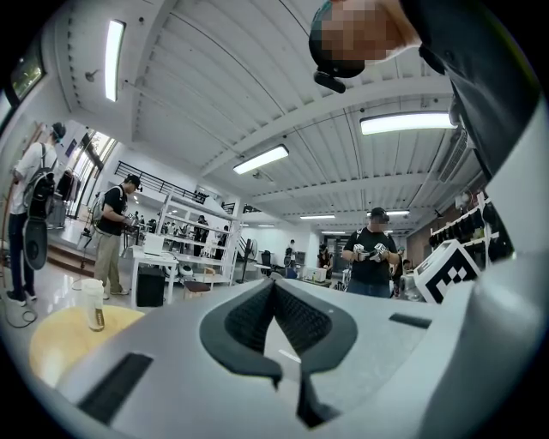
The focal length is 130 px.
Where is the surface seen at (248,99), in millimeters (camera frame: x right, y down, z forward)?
(-304, -1516, 1307)

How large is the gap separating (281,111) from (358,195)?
3.043 meters

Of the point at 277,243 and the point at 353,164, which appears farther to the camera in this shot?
the point at 277,243

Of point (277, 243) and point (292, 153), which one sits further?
point (277, 243)

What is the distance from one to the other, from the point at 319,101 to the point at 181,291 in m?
3.741

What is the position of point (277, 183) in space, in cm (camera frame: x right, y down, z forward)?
(14.7, -91.8, 343.6)

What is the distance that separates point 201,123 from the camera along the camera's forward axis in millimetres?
1724

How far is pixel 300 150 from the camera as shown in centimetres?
213.4

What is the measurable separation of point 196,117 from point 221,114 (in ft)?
1.558

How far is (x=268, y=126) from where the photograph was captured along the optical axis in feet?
5.416

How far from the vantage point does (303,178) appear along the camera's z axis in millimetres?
3033

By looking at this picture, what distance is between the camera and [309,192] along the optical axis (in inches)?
131.92

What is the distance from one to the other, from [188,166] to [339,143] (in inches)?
135.60

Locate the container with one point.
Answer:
(92, 304)

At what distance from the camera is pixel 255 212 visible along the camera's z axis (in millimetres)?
5547

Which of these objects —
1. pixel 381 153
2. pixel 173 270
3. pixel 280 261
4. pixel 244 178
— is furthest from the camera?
pixel 280 261

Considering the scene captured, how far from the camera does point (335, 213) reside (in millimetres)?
4640

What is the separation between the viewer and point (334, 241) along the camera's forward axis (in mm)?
5605
